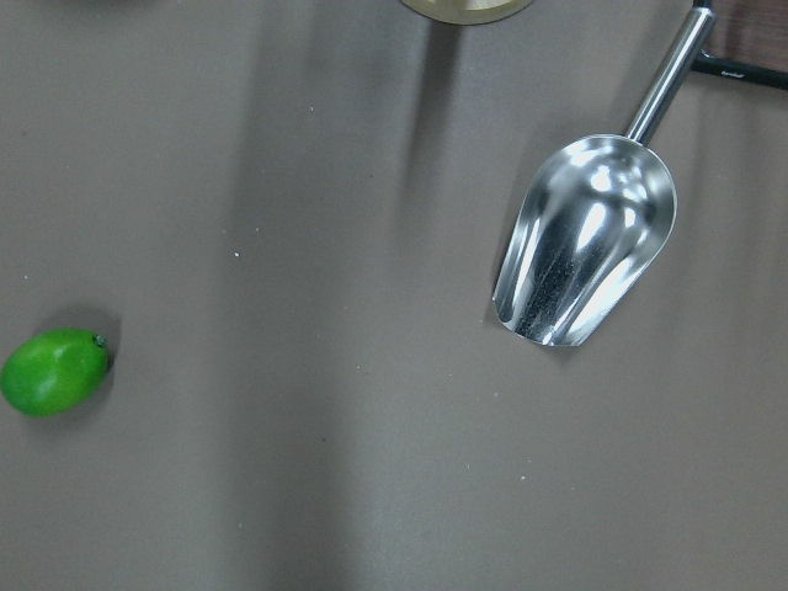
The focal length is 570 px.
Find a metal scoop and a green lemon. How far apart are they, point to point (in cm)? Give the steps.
Metal scoop: pixel (587, 239), depth ~ 39.0 cm
Green lemon: pixel (54, 372), depth ~ 37.0 cm
Gap across the image ~ 36.4 cm
Depth gap = 39.0 - 37.0 = 2.0 cm
Straight-line distance = sqrt(gap across the image**2 + depth gap**2) = sqrt(36.4**2 + 2.0**2) = 36.5 cm
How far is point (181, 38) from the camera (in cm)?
41.4
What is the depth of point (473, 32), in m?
0.417
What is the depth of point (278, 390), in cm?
41.4
